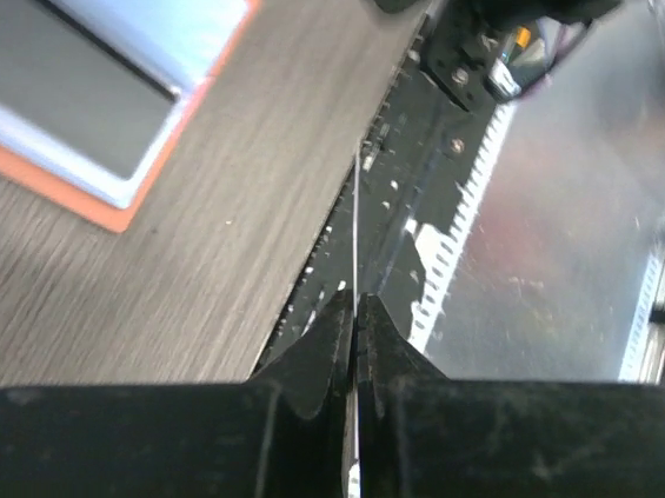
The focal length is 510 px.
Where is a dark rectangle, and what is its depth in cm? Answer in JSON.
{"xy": [22, 53], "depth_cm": 22.5}
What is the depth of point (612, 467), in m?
0.031
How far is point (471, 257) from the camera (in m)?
0.437
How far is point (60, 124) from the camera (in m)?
0.235
